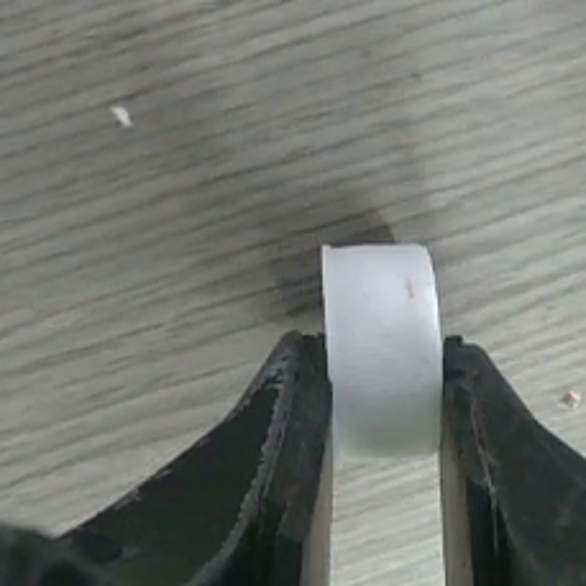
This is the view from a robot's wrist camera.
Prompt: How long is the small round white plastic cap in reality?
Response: About 3.0 centimeters.

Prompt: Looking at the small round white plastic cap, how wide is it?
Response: About 1.5 centimeters.

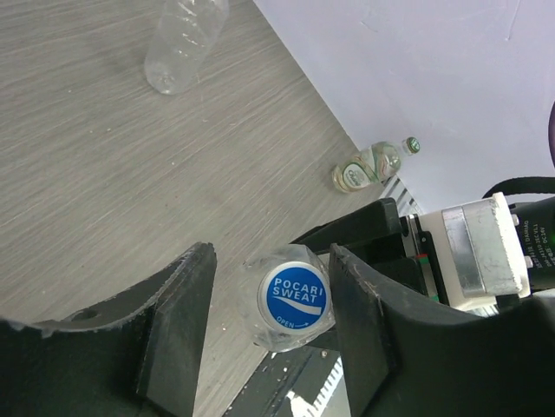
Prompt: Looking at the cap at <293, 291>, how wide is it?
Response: About 3.0 centimeters.

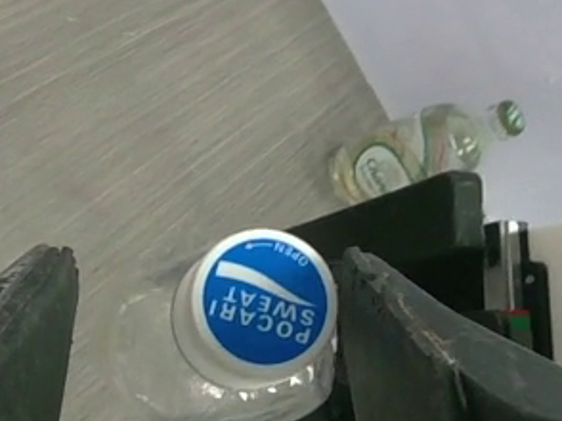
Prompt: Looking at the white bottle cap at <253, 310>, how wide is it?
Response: About 3.3 centimeters.

